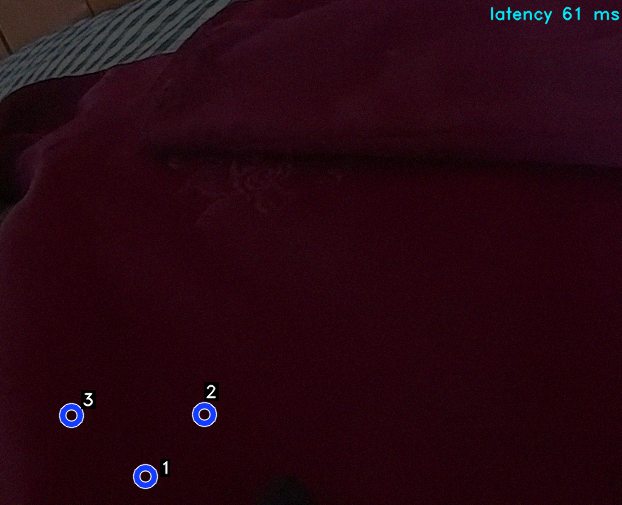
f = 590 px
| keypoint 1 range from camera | 13 cm |
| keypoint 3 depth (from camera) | 15 cm |
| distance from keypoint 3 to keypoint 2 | 4 cm |
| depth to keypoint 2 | 14 cm |
